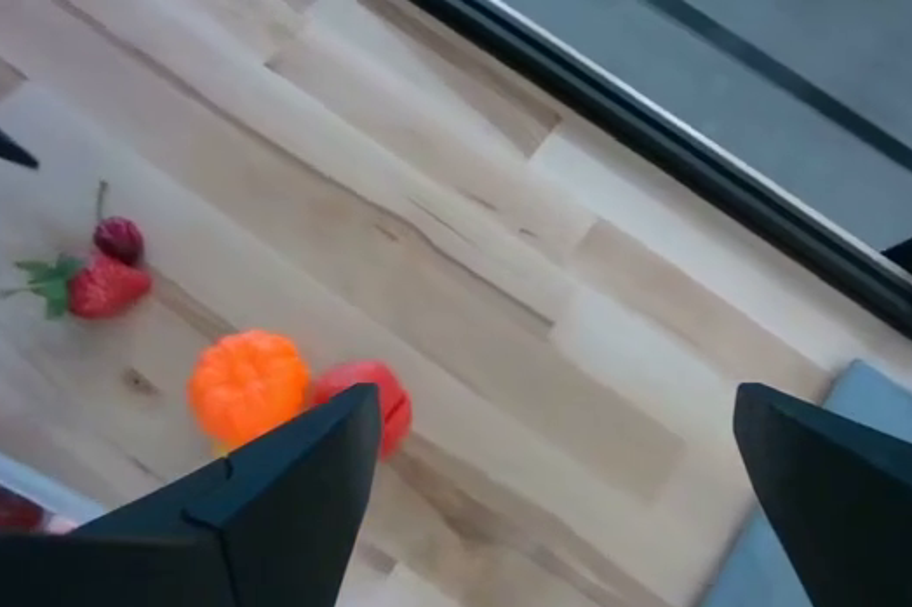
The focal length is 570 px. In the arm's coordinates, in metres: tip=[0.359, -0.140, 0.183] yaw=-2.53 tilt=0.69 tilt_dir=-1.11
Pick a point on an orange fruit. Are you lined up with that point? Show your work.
Orange fruit: at (251, 376)
Where the gripper would land if lowered vertically: (497, 464)
Error right in the picture ≈ -0.113 m
Error up in the picture ≈ 0.034 m
Picture right, in the arm's axes = (cos(yaw), sin(yaw)) = (cos(-2.53), sin(-2.53)) = (-0.819, -0.574)
Picture up, in the arm's axes = (-sin(yaw), cos(yaw)) = (0.574, -0.819)
Move = error right * picture right + error up * picture up = -0.113 * (-0.819, -0.574) + 0.034 * (0.574, -0.819) = (0.112, 0.037) m
New position = tip + move = (0.359, -0.140) + (0.112, 0.037) = (0.471, -0.103) m
Distance to move = sqrt(0.112^2 + 0.037^2) = 0.118 m
Lined up (within 0.02 m)? 0.118 >= 0.02, so no
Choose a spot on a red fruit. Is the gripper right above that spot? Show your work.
Red fruit: at (4, 512)
Where the gripper would land if lowered vertically: (497, 464)
Error right in the picture ≈ -0.216 m
Error up in the picture ≈ -0.023 m
Picture right, in the arm's axes = (cos(yaw), sin(yaw)) = (cos(-2.53), sin(-2.53)) = (-0.819, -0.574)
Picture up, in the arm's axes = (-sin(yaw), cos(yaw)) = (0.574, -0.819)
Move = error right * picture right + error up * picture up = -0.216 * (-0.819, -0.574) + (-0.023) * (0.574, -0.819) = (0.164, 0.143) m
New position = tip + move = (0.359, -0.140) + (0.164, 0.143) = (0.523, 0.003) m
Distance to move = sqrt(0.164^2 + 0.143^2) = 0.218 m
Lined up (within 0.02 m)? 0.218 >= 0.02, so no
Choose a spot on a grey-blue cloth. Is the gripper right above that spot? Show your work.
Grey-blue cloth: at (757, 593)
Where the gripper would land if lowered vertically: (497, 464)
Error right in the picture ≈ 0.133 m
Error up in the picture ≈ -0.063 m
Picture right, in the arm's axes = (cos(yaw), sin(yaw)) = (cos(-2.53), sin(-2.53)) = (-0.819, -0.574)
Picture up, in the arm's axes = (-sin(yaw), cos(yaw)) = (0.574, -0.819)
Move = error right * picture right + error up * picture up = 0.133 * (-0.819, -0.574) + (-0.063) * (0.574, -0.819) = (-0.145, -0.025) m
New position = tip + move = (0.359, -0.140) + (-0.145, -0.025) = (0.214, -0.165) m
Distance to move = sqrt((-0.145)^2 + (-0.025)^2) = 0.147 m
Lined up (within 0.02 m)? 0.147 >= 0.02, so no
